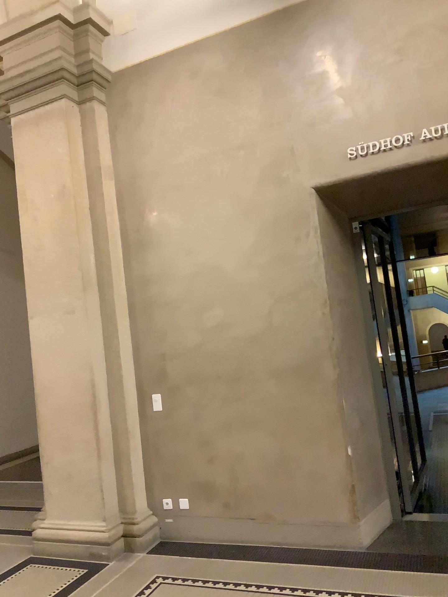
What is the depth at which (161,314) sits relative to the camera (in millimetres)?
4363

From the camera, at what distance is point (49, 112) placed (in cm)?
447

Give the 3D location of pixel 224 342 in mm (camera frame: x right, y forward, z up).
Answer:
(9, 4121, -422)

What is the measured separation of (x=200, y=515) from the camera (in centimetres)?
415

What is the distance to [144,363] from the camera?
4.39 metres

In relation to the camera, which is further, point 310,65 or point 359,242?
point 359,242

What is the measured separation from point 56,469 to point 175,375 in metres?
1.32

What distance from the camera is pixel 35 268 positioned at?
14.4 feet

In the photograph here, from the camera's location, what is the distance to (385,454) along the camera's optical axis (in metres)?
4.21

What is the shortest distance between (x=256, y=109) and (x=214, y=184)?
69 cm

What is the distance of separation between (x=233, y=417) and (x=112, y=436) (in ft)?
3.51

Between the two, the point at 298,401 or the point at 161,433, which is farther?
the point at 161,433

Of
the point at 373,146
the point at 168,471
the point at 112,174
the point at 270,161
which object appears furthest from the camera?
the point at 112,174

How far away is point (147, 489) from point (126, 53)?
393cm

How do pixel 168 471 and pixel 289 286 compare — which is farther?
pixel 168 471

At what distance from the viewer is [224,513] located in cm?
407

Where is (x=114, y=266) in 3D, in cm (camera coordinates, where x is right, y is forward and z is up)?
(-98, 450, 24)

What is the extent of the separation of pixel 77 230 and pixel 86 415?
1.61 meters

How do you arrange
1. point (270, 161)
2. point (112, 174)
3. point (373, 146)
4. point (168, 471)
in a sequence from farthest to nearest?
1. point (112, 174)
2. point (168, 471)
3. point (270, 161)
4. point (373, 146)

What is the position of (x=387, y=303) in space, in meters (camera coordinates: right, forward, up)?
(1.46, 4.41, -0.10)

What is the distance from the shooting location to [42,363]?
4.38 metres

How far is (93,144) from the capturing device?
452 cm

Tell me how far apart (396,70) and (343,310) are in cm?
183
